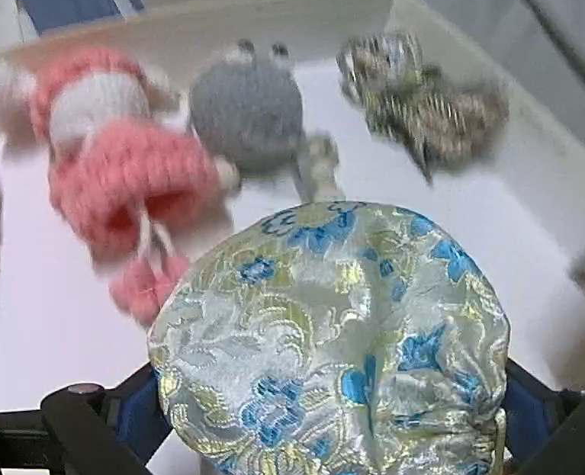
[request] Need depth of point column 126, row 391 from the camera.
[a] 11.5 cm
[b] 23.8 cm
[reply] a
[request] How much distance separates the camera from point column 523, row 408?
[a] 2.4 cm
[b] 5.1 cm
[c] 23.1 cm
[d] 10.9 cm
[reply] d
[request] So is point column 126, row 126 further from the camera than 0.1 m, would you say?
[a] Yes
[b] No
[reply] a
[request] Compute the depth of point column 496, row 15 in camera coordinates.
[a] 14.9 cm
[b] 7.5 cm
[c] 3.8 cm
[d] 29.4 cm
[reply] d
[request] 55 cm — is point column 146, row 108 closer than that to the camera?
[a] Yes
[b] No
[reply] a
